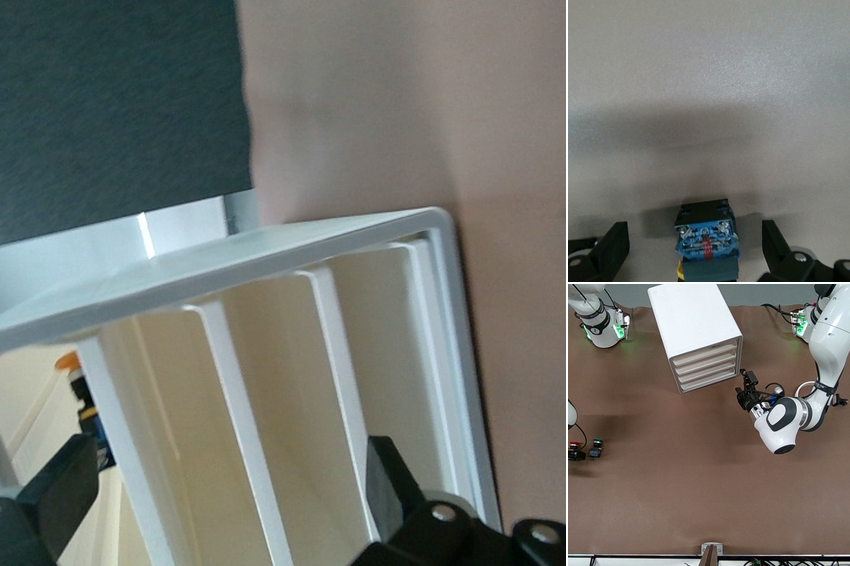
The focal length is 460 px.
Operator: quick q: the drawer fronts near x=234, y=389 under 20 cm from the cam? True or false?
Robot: false
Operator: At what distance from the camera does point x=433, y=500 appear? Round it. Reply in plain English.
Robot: Roughly 11 cm.
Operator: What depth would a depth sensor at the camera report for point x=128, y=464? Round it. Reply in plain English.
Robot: Its depth is about 24 cm.
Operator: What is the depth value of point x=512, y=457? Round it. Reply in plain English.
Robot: 29 cm from the camera.
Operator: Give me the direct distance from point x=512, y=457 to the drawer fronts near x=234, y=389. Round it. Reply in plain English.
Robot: ~18 cm
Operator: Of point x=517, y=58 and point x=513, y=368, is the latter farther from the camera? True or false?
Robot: true
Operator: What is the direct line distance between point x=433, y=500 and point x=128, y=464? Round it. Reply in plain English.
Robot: Straight line: 18 cm.
